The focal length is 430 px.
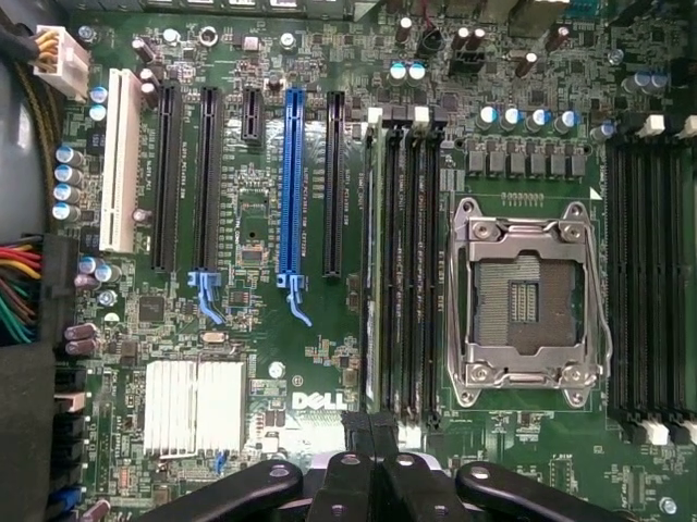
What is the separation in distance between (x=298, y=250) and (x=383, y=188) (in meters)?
0.053

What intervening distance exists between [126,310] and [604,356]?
23.9 cm

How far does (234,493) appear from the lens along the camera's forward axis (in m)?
0.083

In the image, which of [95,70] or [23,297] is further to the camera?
[95,70]

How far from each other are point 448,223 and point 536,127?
0.067 meters

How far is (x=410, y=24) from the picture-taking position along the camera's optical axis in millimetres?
209

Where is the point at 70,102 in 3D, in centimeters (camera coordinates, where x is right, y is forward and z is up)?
(-14.0, 21.3, 8.2)

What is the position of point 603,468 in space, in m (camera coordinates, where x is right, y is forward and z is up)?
(0.129, 0.214, -0.102)

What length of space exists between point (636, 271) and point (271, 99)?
0.670 feet

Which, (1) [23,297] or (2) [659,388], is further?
(2) [659,388]

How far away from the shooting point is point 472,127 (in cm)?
22.0

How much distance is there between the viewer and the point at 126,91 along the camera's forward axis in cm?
20.0

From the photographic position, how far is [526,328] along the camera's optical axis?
213 millimetres

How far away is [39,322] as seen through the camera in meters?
0.185

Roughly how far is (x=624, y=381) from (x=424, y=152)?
15.4 cm

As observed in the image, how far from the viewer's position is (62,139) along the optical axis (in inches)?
8.36

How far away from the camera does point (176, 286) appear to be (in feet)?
0.692

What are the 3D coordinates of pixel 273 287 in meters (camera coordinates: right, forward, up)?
(-0.036, 0.212, -0.011)

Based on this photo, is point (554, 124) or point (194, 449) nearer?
point (194, 449)

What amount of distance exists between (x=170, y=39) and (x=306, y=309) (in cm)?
15.3

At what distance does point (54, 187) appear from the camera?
8.23 inches
